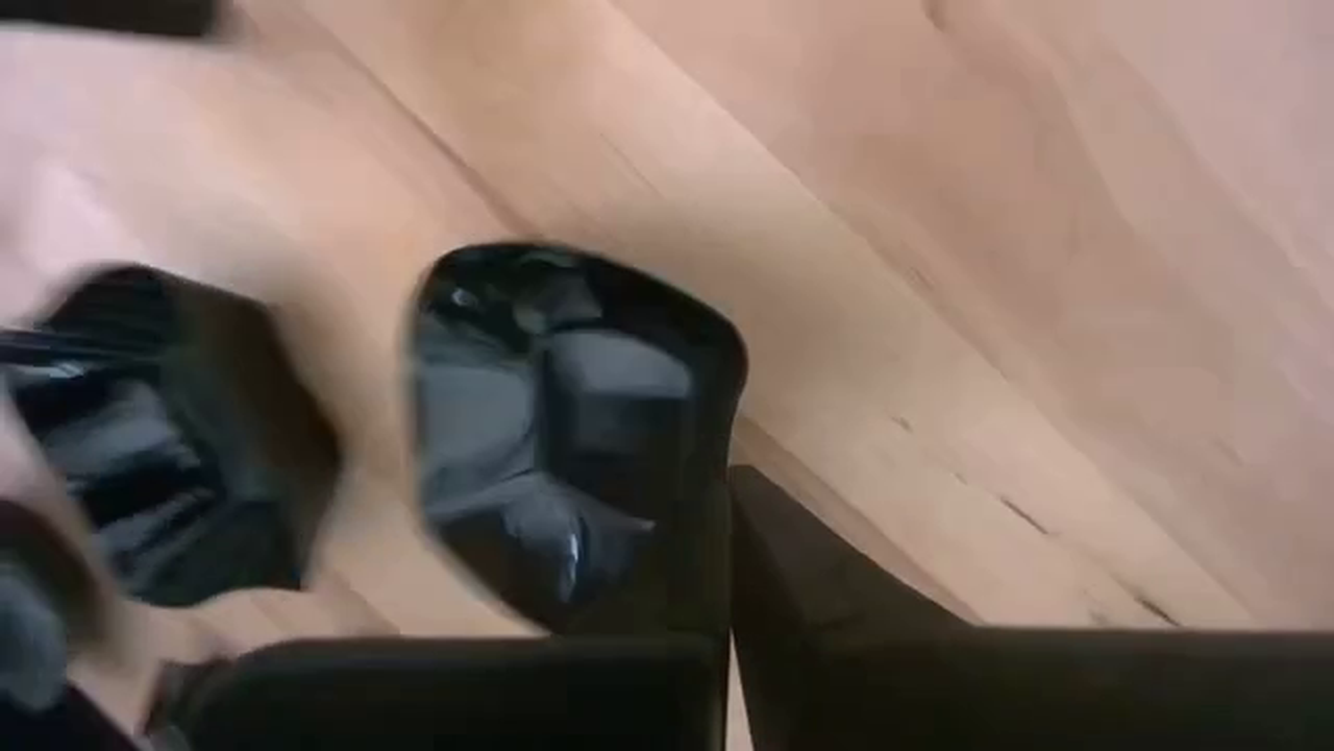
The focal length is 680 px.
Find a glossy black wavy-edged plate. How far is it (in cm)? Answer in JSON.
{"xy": [174, 418], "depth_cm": 15.1}
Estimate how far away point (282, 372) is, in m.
0.181
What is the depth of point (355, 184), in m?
0.161
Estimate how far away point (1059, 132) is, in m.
0.109
